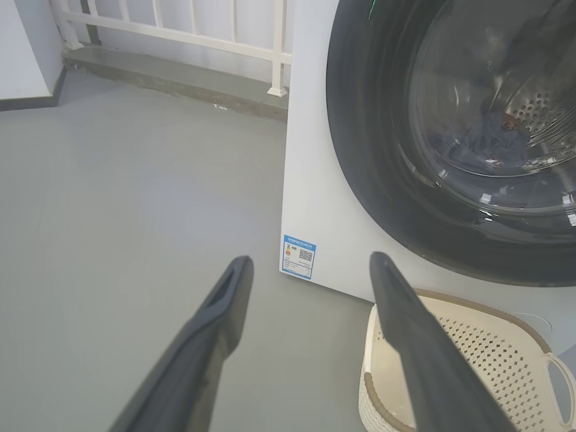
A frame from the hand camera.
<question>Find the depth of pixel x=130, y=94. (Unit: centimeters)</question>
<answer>139.4 centimeters</answer>
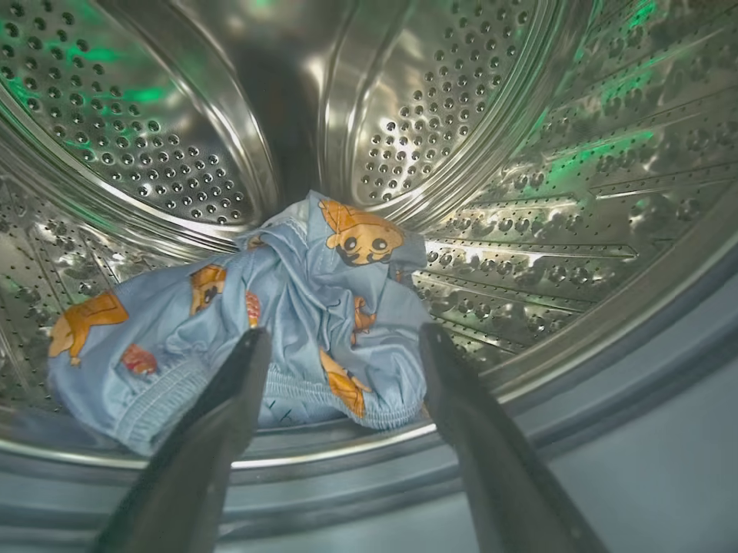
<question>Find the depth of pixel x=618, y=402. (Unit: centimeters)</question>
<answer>14.4 centimeters</answer>
